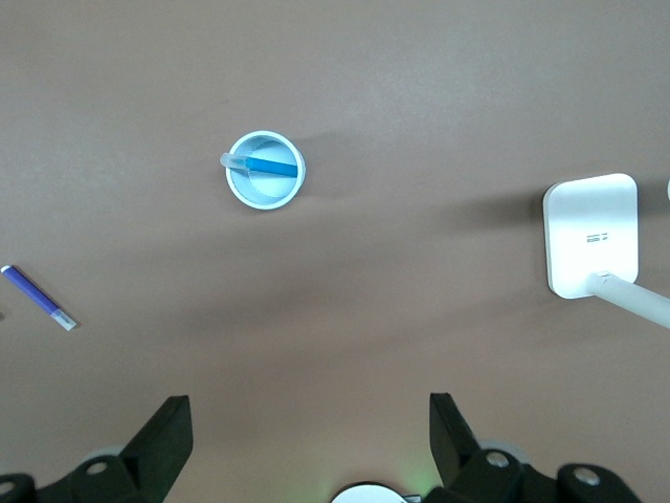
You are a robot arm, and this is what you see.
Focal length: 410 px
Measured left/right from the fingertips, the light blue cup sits 0.09 meters to the left.
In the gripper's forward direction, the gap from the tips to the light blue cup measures 0.41 meters.
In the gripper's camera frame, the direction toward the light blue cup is up.
